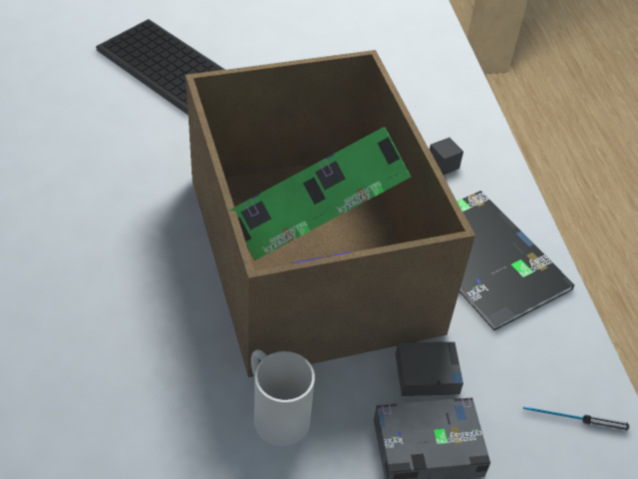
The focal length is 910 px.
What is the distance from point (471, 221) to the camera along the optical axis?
1.482 metres

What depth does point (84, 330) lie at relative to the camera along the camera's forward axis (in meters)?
1.311

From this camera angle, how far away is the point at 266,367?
1181 millimetres

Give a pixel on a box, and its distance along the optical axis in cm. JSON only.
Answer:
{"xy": [429, 368], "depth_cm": 126.8}

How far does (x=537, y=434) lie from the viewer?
1243 millimetres

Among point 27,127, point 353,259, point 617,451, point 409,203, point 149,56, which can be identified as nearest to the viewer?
point 353,259

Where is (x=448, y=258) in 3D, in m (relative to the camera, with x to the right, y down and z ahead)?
(0.170, 0.026, 1.202)

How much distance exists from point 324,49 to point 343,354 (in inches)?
28.35

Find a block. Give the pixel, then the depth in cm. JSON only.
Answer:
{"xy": [447, 155], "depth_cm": 154.3}

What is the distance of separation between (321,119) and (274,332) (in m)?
0.430

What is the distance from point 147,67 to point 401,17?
1.761 feet

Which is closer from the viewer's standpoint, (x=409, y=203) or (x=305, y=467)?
(x=305, y=467)

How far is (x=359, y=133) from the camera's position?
5.061ft

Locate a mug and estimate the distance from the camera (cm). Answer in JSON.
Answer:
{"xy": [282, 384], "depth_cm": 122.8}

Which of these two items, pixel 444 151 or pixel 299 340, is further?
pixel 444 151

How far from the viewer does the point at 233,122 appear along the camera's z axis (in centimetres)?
144.4

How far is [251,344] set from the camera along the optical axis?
1.218m

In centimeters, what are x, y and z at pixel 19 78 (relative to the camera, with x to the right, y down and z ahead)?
(-54.7, -29.4, 167.1)

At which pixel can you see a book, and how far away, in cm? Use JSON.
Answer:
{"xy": [505, 266], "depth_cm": 142.2}

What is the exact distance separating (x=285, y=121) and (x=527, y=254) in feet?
1.445

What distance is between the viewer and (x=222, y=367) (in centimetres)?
128.3
